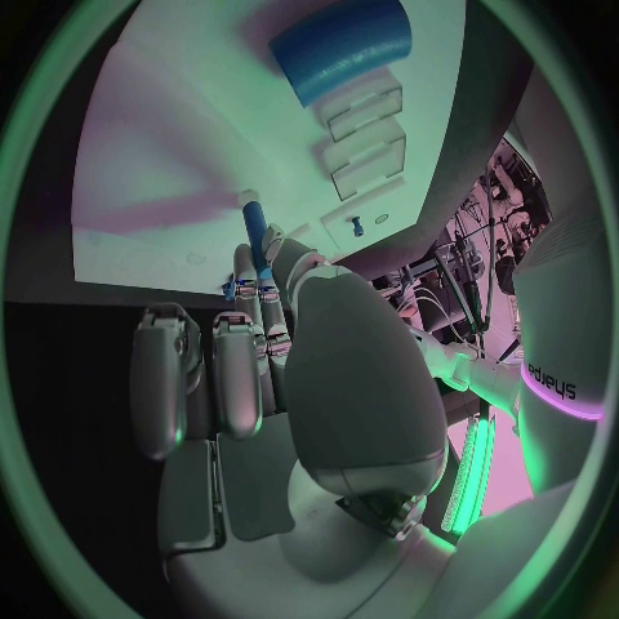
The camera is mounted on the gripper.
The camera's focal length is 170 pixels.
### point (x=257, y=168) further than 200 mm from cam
no

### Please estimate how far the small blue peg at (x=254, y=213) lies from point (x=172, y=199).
approximately 70 mm

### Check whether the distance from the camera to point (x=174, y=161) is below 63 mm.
no

